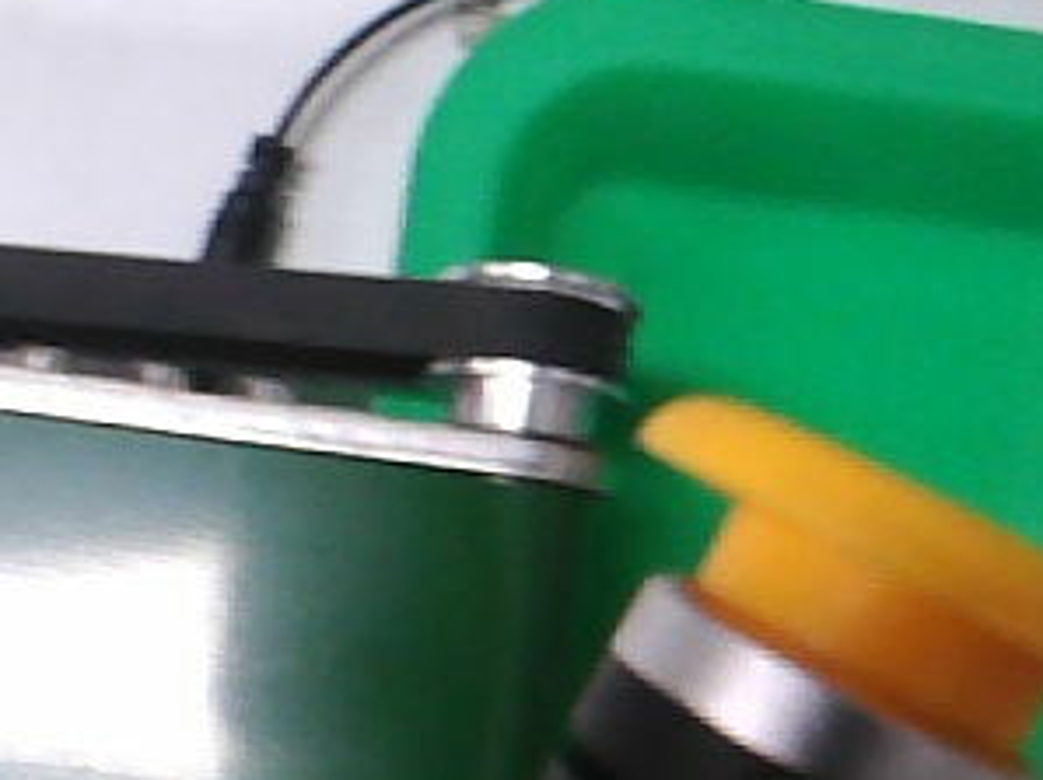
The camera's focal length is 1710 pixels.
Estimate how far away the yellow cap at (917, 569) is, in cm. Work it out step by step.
Real size ≈ 1.3 cm
Edge pixels: (855, 695), (952, 501)
Size in the image = √((952 − 855)² + (695 − 501)²) = 217 px
Depth = focal length × real size / size in the image = 1710 × 1.3 / 217 = 10.2 cm
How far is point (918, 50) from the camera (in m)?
0.260
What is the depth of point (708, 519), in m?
0.277
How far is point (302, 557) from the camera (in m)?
0.206
